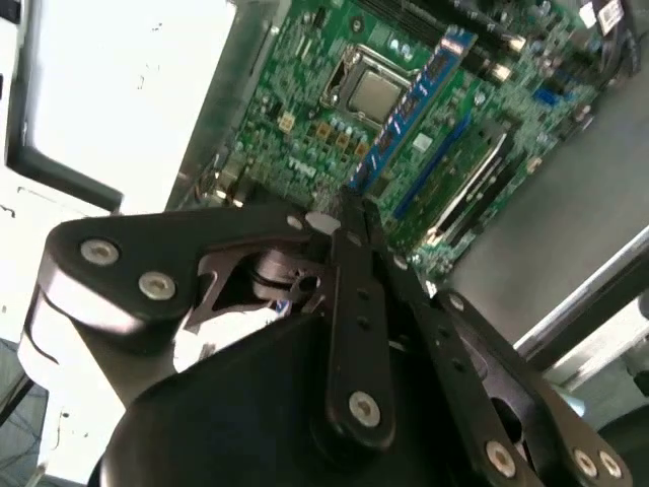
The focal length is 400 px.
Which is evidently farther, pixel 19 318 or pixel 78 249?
pixel 19 318

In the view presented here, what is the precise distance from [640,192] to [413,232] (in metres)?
0.15

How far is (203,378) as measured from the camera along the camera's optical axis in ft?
0.21

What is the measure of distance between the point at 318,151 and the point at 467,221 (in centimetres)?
15.3

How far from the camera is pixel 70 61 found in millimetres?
185

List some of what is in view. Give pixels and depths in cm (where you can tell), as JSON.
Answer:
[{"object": "motherboard", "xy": [294, 121], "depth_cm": 33.8}, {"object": "ram", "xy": [417, 101]}]

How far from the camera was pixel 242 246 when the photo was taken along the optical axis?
0.10m

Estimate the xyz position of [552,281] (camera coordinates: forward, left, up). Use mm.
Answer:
(267, -153, -28)

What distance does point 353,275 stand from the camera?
0.10m

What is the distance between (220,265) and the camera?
0.323 ft

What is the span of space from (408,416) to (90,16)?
0.667 feet

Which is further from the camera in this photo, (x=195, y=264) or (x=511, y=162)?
(x=511, y=162)

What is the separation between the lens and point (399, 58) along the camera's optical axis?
1.016ft

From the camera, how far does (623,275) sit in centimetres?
22.3

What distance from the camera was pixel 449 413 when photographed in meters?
0.07

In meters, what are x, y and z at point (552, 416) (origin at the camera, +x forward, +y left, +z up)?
(0.091, -0.052, -0.040)

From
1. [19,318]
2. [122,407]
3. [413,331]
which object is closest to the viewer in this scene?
[122,407]

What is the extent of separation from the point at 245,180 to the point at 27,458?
102.48 inches
